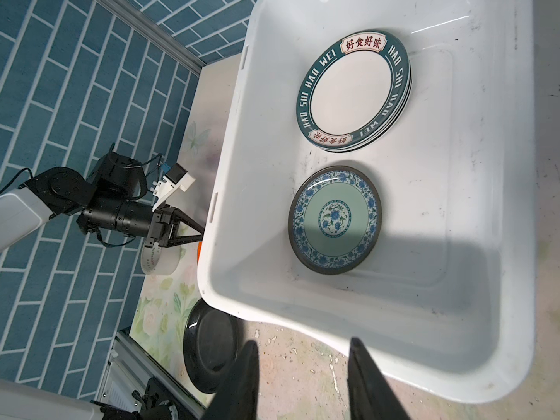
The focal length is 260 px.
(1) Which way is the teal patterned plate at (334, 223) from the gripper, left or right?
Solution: right
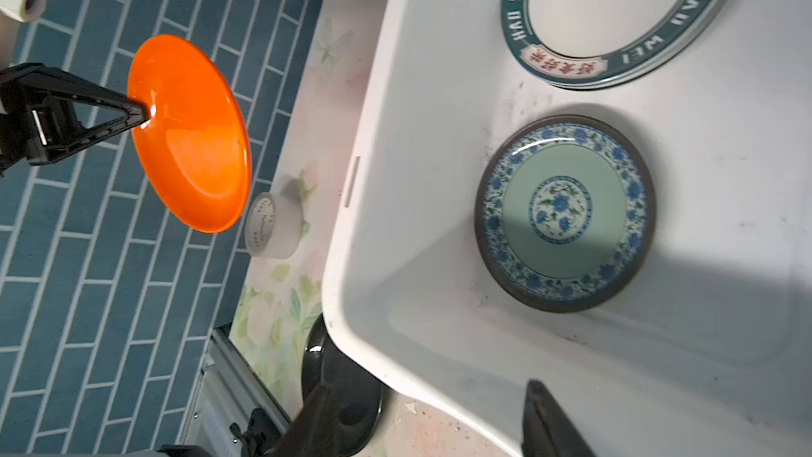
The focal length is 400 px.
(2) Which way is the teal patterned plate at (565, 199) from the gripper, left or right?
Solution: right
